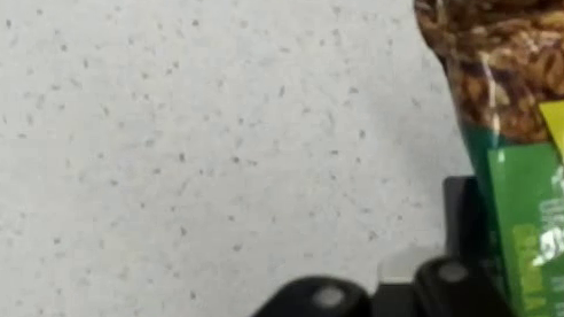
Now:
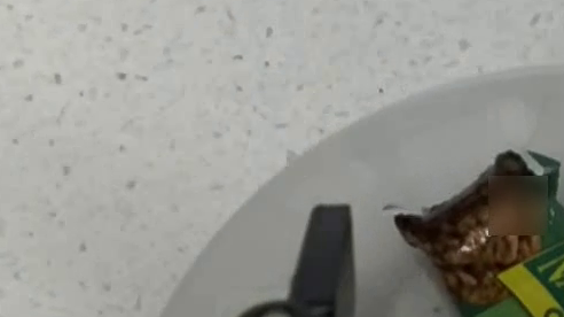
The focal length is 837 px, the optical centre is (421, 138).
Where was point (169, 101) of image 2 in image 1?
[272, 182]
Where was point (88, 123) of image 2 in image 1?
[204, 194]
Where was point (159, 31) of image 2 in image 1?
[269, 124]
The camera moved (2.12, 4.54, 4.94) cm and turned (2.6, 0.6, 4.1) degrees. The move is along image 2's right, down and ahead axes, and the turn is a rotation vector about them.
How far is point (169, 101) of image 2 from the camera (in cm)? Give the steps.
Match in image 1: (272, 182)
Lens distortion: small
With the camera's turn undone = (272, 182) rotated by (-2.6, -0.6, -4.1) degrees = (267, 231)
Shift in y = 231 - 101 = 130 px
Pixels from centre = 231 - 138 = 93 px
Depth = (focal length · move down - pixels from centre · move ahead) / shift = (837 · 4.54 - 93 · 4.94) / 130 = (3799.98 - 459.42) / 130 = 3340.56 / 130 = 25.7 cm
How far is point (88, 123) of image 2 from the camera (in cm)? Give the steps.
Match in image 1: (204, 194)
Lens distortion: small
With the camera's turn undone = (204, 194) rotated by (-2.6, -0.6, -4.1) degrees = (200, 248)
Shift in y = 248 - 123 = 125 px
Pixels from centre = 248 - 138 = 110 px
Depth = (focal length · move down - pixels from centre · move ahead) / shift = (837 · 4.54 - 110 · 4.94) / 125 = (3799.98 - 543.4) / 125 = 3256.58 / 125 = 26.1 cm
